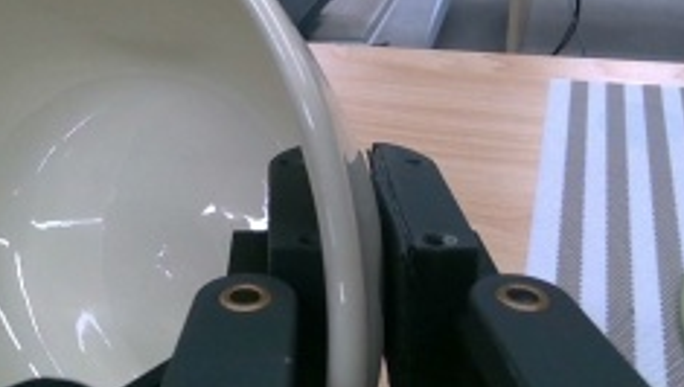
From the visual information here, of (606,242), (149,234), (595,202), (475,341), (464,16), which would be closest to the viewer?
(475,341)

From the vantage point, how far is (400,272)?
0.08 metres

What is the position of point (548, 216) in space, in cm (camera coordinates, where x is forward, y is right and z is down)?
(35.3, 11.1, 1.2)

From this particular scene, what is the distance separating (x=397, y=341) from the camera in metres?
0.08

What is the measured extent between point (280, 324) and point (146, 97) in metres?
0.11

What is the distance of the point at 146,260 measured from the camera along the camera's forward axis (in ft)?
0.54

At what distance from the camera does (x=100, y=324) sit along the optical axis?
166 mm

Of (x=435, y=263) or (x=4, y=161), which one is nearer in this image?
(x=435, y=263)

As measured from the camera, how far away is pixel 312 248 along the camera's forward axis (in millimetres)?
78

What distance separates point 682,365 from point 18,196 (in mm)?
266

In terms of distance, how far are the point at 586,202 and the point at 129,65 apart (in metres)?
0.28

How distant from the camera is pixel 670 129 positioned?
0.40 meters

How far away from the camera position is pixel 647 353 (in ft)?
0.93

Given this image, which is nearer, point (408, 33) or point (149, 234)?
point (149, 234)

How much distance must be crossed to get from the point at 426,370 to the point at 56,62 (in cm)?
13.5

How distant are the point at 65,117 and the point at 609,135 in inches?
13.27

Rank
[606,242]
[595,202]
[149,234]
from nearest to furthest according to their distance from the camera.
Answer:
1. [149,234]
2. [606,242]
3. [595,202]

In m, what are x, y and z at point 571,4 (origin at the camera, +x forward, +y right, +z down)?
(1.542, 0.551, -0.458)

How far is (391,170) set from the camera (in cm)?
9.6

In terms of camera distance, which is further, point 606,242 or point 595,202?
point 595,202

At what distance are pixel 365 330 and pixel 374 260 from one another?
0.034 ft

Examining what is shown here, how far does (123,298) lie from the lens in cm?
16.6

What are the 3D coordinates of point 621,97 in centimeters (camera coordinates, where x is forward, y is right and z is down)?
(43.6, 18.7, -6.5)
